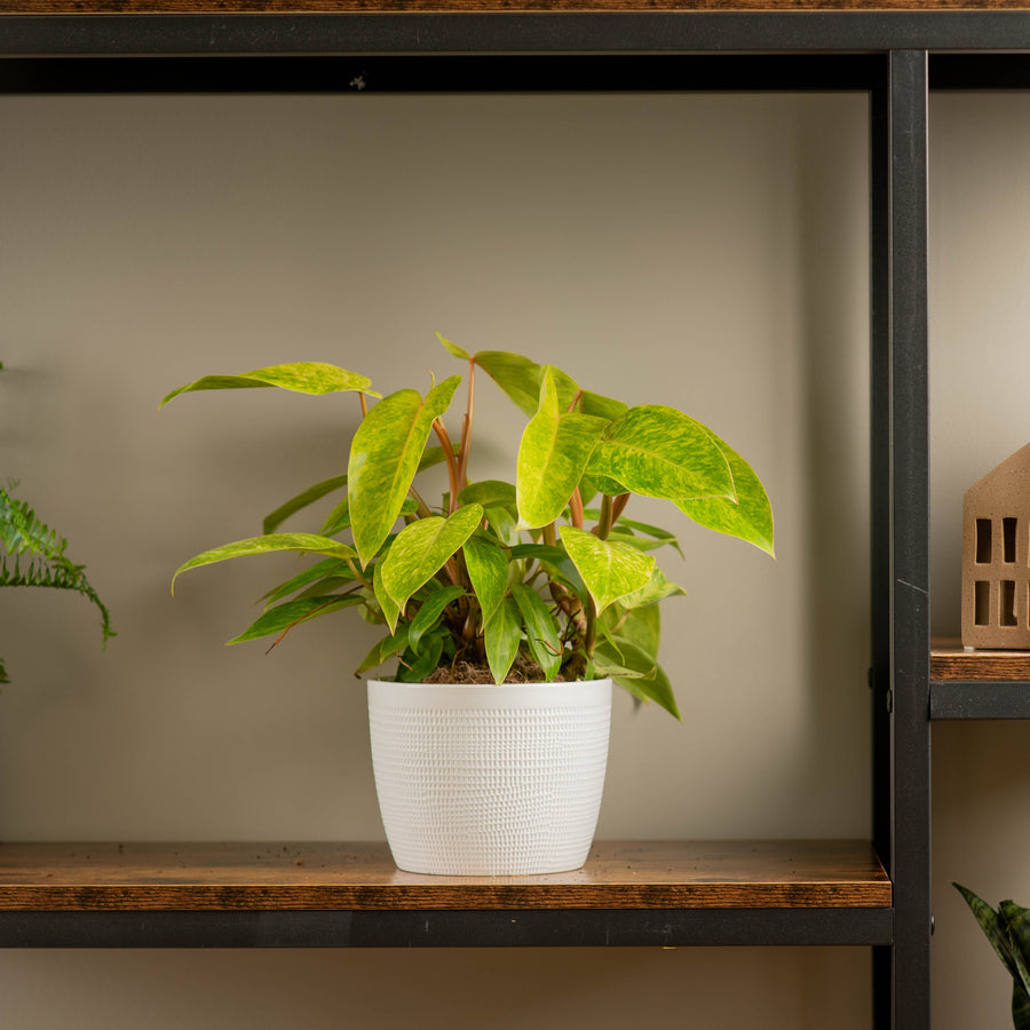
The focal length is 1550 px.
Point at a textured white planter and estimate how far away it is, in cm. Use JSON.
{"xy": [490, 774], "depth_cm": 103.5}
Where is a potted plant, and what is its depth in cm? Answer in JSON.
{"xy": [496, 593], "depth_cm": 101.1}
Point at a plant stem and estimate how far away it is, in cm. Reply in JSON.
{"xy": [467, 427], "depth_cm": 112.9}
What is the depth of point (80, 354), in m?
1.241
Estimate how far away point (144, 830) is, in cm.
122.1
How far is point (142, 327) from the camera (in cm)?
124.1
